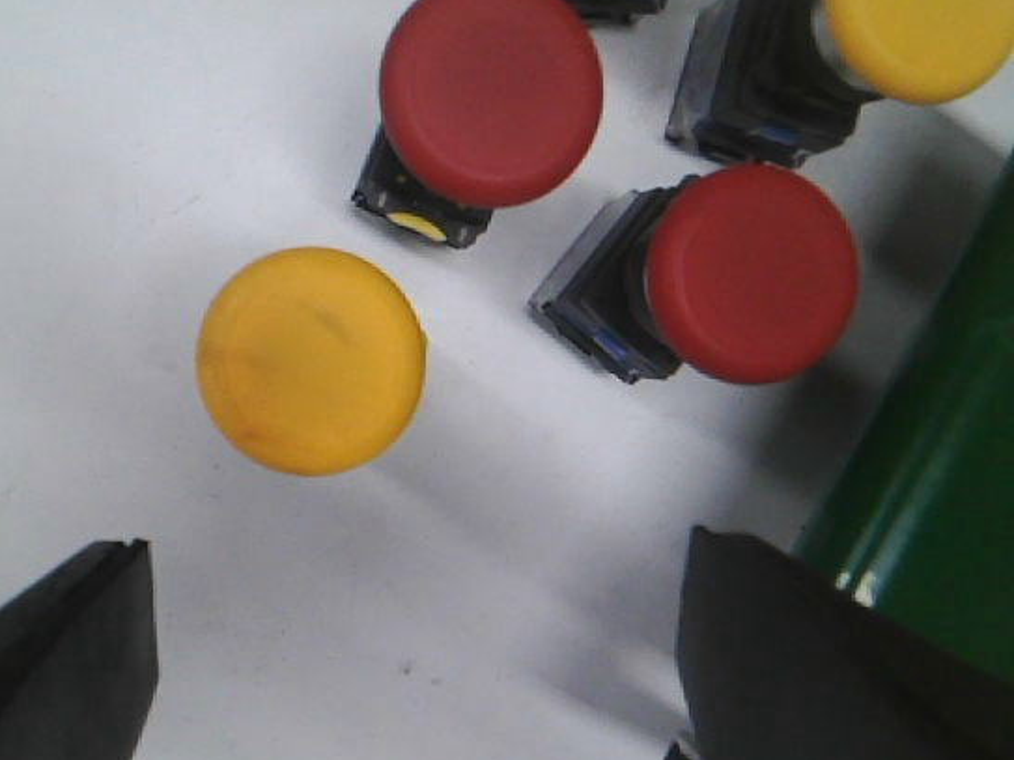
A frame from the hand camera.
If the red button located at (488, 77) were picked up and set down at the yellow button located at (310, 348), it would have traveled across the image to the left.
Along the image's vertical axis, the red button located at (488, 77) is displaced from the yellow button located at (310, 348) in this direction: up.
